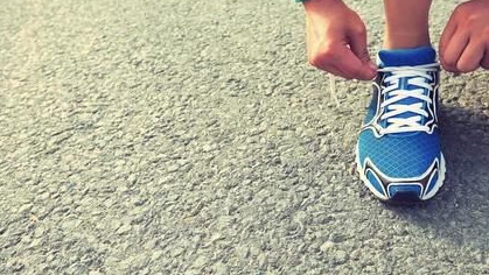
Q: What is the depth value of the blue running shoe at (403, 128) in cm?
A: 80.4 centimeters
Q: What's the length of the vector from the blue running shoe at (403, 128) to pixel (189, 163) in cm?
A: 26.8 centimeters
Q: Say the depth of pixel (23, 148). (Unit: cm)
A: 92.1 centimeters
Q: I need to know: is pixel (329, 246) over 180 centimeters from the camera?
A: Nope
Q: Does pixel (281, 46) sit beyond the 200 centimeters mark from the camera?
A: Nope
